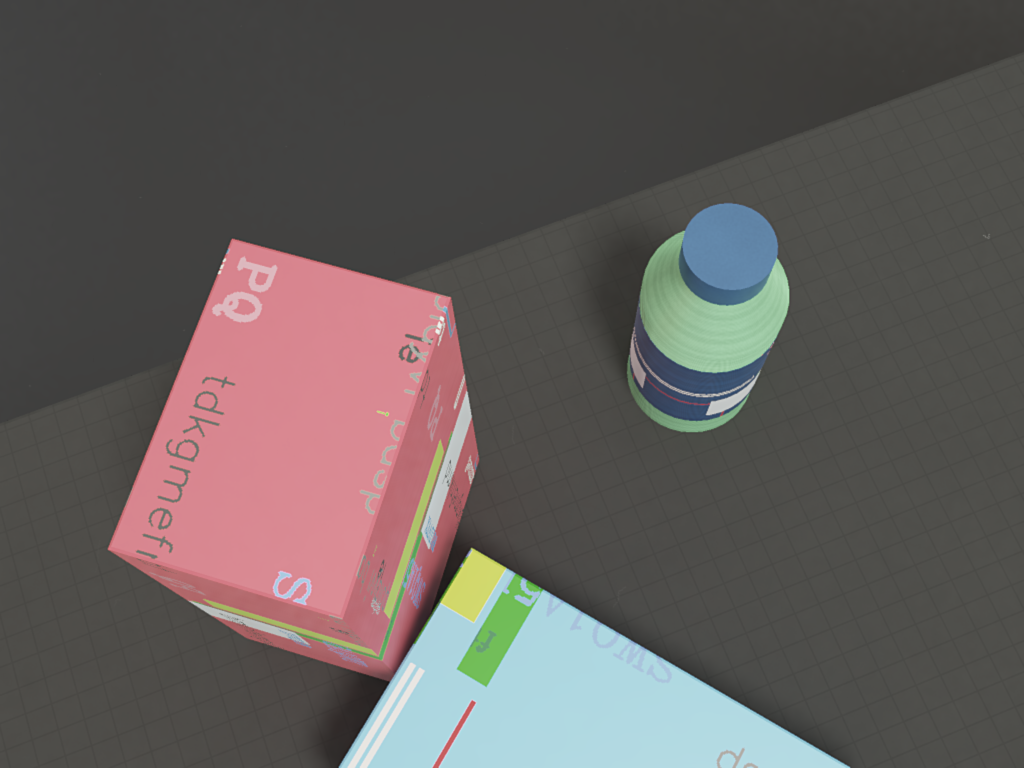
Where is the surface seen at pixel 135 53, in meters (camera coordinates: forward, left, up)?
(1.371, 0.397, 0.349)

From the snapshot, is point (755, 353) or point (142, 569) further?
point (755, 353)

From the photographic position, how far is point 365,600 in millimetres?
353

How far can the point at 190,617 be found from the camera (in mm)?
497

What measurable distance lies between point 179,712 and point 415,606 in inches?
4.24

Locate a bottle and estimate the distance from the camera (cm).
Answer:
[707,319], 42.6 cm

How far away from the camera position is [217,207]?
1.310 metres

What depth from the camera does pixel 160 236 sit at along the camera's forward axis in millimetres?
1301

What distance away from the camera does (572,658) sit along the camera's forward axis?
428 mm

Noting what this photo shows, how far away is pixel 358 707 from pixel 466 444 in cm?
10.9

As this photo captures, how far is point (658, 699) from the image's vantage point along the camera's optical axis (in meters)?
0.424

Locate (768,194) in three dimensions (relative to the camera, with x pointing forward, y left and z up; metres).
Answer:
(0.549, -0.108, 0.080)

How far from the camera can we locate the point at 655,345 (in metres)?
0.452

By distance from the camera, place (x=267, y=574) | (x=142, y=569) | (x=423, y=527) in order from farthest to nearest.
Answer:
1. (x=423, y=527)
2. (x=142, y=569)
3. (x=267, y=574)

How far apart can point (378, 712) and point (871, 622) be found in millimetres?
192

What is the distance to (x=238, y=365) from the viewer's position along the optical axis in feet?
1.151

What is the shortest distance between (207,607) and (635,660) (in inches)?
5.51

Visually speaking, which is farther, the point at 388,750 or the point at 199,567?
the point at 388,750
